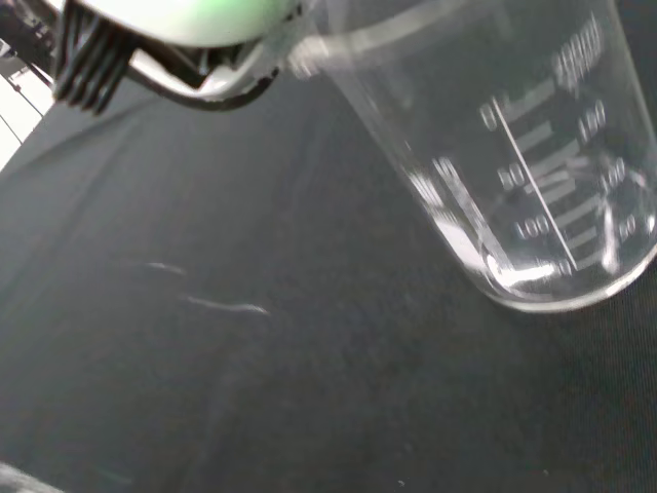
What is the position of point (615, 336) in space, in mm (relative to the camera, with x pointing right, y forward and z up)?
(79, 176, -25)

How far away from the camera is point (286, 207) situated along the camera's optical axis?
32.0 centimetres

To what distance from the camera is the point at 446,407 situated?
193 millimetres

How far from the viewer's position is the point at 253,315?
10.97 inches

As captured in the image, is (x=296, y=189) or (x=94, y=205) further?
(x=94, y=205)

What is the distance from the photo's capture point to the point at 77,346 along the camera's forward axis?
0.354m

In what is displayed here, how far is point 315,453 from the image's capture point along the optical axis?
0.211m

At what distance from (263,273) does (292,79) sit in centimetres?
17.9

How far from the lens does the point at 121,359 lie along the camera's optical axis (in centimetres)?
31.9

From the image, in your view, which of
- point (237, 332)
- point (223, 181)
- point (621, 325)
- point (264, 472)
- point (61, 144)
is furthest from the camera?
point (61, 144)

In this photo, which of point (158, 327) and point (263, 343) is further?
point (158, 327)

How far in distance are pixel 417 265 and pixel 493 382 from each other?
2.44 inches

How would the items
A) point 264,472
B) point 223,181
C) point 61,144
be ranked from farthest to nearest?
1. point 61,144
2. point 223,181
3. point 264,472

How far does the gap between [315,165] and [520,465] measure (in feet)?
0.655

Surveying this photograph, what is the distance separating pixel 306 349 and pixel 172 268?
0.436 ft

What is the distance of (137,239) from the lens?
0.400 m

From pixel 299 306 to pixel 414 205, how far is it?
64 millimetres

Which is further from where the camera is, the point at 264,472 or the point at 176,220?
the point at 176,220

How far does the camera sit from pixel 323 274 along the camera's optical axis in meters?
0.268

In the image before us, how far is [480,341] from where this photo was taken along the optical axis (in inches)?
7.90

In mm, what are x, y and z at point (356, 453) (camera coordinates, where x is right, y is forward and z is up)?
(8, 202, -66)

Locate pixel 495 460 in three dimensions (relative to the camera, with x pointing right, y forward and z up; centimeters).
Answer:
(4.5, 17.4, -5.9)
